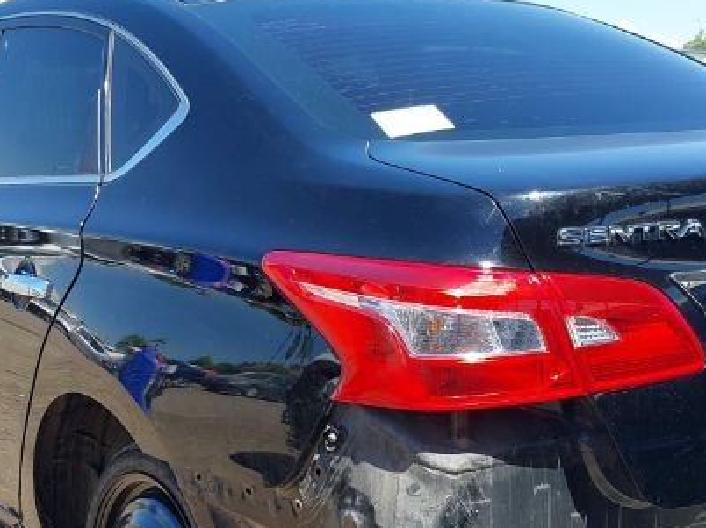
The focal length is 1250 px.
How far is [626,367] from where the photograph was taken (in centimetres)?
214

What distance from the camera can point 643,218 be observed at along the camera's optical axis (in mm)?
2213

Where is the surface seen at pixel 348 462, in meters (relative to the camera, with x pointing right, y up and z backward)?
(-0.01, -0.35, -2.19)

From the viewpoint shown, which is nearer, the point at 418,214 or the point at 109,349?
the point at 418,214

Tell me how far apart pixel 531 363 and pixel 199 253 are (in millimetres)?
799

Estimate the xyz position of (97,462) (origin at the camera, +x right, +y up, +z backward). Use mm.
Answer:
(-673, -523, -3285)

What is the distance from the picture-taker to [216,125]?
2724 millimetres

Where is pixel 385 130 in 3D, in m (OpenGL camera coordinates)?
(0.07, 0.27, -2.59)

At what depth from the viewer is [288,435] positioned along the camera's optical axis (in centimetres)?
230

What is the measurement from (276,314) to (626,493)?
72 centimetres

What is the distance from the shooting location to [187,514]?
2.74 m

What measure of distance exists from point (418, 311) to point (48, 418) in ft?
4.71

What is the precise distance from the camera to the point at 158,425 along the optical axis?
2662 mm

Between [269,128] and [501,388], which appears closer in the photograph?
[501,388]

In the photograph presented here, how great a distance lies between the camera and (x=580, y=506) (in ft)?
7.03

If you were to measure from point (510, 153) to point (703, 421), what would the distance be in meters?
0.64

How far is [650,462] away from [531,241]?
0.46m

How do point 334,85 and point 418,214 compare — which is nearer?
point 418,214

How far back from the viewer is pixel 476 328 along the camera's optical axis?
2.08 m

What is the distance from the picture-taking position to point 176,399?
2596 mm

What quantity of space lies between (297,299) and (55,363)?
1.00 meters

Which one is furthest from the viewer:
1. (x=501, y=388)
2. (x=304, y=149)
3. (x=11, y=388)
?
(x=11, y=388)

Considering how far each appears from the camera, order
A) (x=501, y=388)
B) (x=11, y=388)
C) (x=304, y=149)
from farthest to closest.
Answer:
(x=11, y=388), (x=304, y=149), (x=501, y=388)
